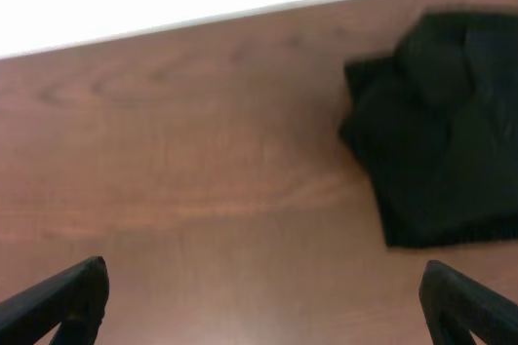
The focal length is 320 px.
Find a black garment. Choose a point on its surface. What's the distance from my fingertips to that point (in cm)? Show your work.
Where the fingertips would meet: at (263, 284), depth: about 9.5 cm
Black garment: at (460, 126), depth: about 30.8 cm
Forward = object depth - fingertip depth = 30.8 - 9.5 = 21.3 cm
Right of the fingertips: about 19.3 cm
Down from the fingertips: about -7.6 cm
Total distance = sqrt(forward^2 + right^2 + down^2) = sqrt(21.3^2 + 19.3^2 + (-7.6)^2) = 29.7 cm
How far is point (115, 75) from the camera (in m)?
0.529
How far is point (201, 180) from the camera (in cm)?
44.2
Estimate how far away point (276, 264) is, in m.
0.390
